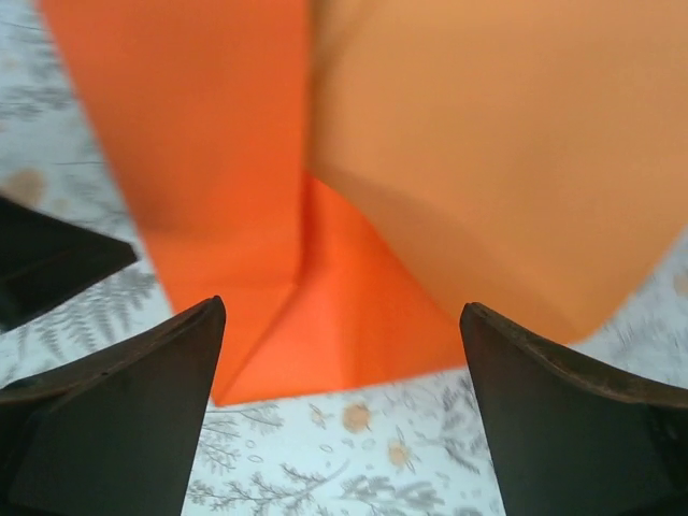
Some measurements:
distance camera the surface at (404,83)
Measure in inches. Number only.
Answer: 12.8
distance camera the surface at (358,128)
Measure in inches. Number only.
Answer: 13.0
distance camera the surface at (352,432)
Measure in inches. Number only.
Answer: 12.0
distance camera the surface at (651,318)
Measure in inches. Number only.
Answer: 10.9
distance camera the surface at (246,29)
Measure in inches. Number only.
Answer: 13.3
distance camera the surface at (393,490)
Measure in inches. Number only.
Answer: 11.6
